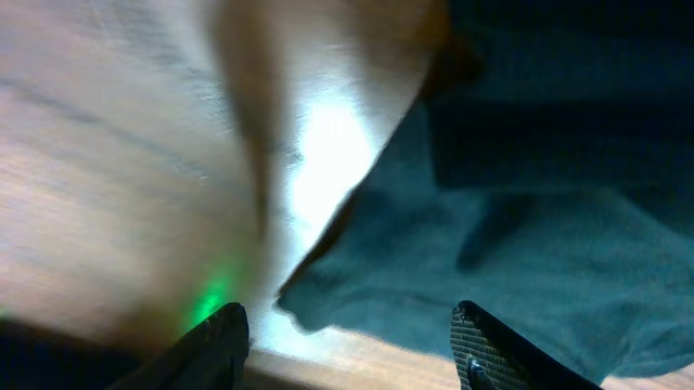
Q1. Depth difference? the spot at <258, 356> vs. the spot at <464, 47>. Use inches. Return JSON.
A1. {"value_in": 3.4}

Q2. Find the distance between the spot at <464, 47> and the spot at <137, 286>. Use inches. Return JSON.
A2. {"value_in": 5.0}

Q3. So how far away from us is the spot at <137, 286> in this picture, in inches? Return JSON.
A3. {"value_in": 4.8}

